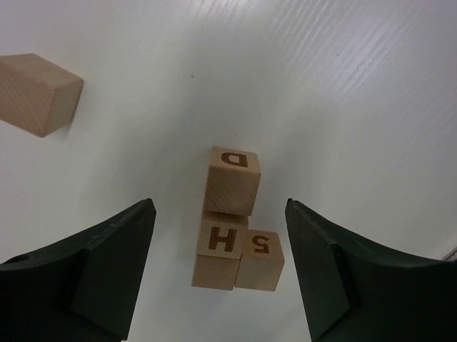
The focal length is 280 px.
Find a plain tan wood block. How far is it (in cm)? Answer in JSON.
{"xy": [40, 92], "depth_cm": 13.5}
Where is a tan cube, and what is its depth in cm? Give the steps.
Location: (223, 231)
Edge pixels: (197, 248), (241, 255)
Apparent size = sqrt((241 - 197)^2 + (255 - 248)^2) = 45 px
True size ≈ 2.9 cm
Distance from the camera = focal length * true size / apparent size = 280 * 2.9 / 45 = 18.0 cm
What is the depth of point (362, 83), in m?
0.163
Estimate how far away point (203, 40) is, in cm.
15.3
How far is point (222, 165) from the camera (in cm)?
15.6
